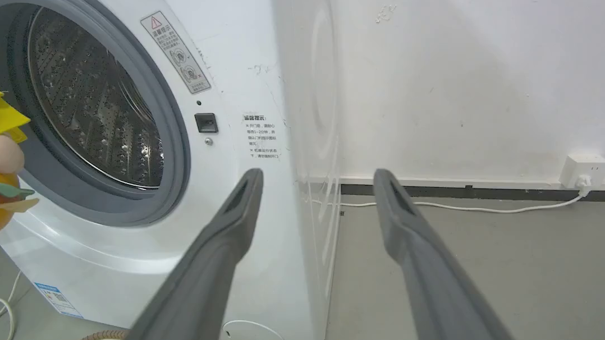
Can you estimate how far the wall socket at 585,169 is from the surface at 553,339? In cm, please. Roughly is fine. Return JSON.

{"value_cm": 49}

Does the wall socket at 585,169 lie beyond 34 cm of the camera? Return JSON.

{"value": true}

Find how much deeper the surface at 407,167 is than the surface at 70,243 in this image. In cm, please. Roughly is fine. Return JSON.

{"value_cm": 36}

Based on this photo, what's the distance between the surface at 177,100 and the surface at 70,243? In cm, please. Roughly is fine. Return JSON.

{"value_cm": 38}

